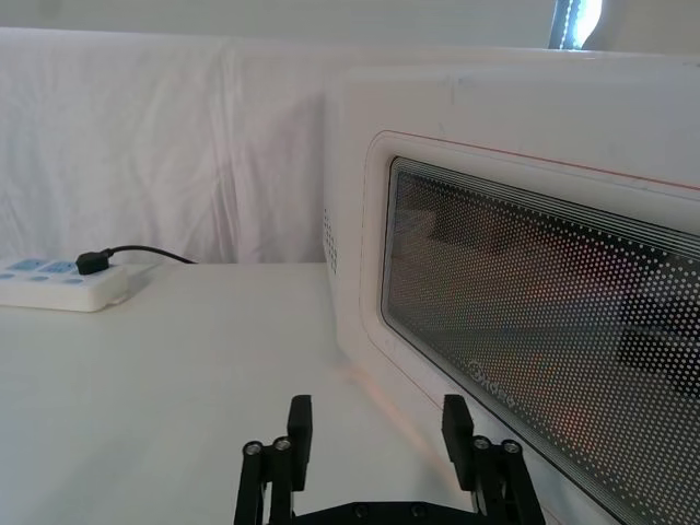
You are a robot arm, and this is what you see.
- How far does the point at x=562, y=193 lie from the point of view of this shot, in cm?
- Approximately 16.7 centimeters.
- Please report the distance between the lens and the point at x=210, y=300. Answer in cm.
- Approximately 50.6 centimeters.
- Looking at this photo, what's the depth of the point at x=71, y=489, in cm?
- The camera is 26.2 centimeters from the point at x=71, y=489.
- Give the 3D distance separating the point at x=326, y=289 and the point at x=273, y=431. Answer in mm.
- I'd say 246 millimeters.
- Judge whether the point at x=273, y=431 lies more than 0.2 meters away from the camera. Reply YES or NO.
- YES
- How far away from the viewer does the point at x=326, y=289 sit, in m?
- 0.540 meters from the camera.
